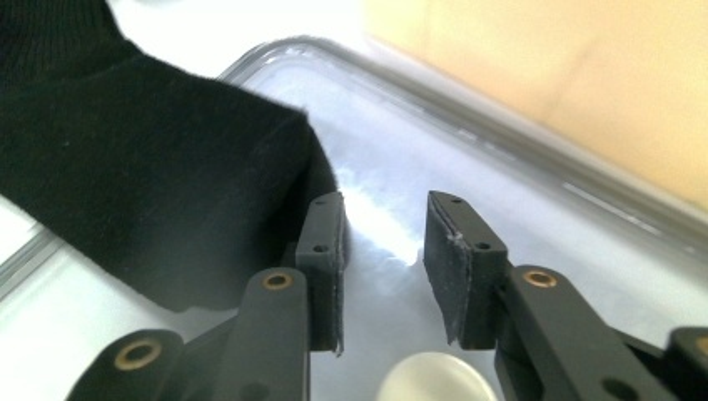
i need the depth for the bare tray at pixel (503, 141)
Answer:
I'd estimate 14.6 cm.
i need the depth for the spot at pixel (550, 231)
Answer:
I'd estimate 13.0 cm.
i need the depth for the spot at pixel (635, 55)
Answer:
I'd estimate 10.3 cm.
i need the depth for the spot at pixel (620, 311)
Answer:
I'd estimate 11.6 cm.
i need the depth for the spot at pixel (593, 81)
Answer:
I'd estimate 11.7 cm.
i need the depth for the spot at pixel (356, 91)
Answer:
I'd estimate 16.4 cm.
